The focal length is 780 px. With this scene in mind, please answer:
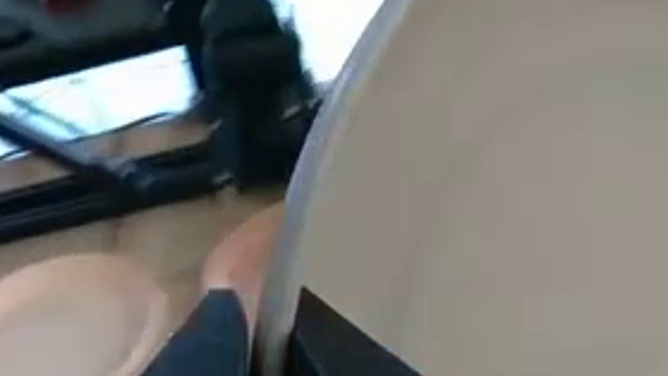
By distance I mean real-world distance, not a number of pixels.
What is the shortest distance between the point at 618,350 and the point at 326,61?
83.3 cm

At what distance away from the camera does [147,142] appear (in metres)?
0.865

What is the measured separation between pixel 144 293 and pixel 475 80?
1.702 ft

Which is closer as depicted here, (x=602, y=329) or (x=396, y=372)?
(x=396, y=372)

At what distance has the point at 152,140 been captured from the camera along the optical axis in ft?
2.849

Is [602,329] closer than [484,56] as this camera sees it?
No

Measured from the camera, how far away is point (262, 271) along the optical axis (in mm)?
646

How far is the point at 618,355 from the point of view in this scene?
169mm

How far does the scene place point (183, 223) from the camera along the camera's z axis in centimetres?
71.9

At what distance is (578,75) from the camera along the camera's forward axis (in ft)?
0.530

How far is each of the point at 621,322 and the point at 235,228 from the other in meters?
0.554

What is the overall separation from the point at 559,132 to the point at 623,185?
20 mm

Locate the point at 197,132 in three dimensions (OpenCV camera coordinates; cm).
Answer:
(-15.5, -6.2, 86.2)

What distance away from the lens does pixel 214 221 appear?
0.716 meters

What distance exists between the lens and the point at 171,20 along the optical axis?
104.6cm

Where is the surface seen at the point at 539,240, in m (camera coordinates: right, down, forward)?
(0.038, 0.010, 0.158)

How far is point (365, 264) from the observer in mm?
130

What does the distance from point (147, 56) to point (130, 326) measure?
560 millimetres

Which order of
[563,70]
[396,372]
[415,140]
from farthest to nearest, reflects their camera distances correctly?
[563,70] → [415,140] → [396,372]

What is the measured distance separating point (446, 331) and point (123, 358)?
482 mm

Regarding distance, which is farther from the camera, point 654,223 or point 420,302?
point 654,223

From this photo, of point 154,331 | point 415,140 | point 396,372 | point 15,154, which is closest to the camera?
point 396,372

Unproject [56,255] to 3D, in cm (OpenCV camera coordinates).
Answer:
(-26.3, 6.4, 70.4)
